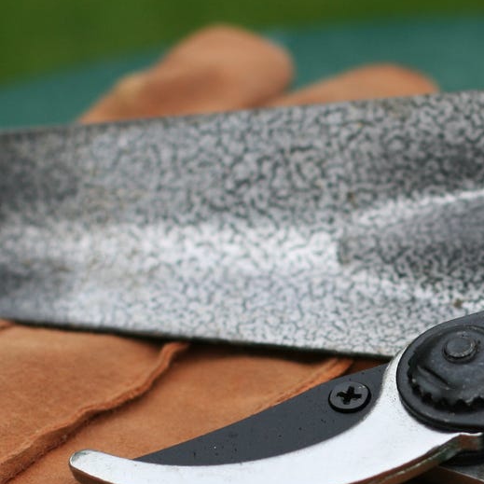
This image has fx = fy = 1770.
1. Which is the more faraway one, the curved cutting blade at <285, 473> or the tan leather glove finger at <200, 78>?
the tan leather glove finger
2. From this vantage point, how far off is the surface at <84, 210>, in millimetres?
378 mm
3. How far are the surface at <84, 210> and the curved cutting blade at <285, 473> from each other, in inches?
4.1 in
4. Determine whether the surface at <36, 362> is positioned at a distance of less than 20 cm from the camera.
no
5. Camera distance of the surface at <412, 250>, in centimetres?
35.5 cm
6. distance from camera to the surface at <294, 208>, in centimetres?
36.7 cm
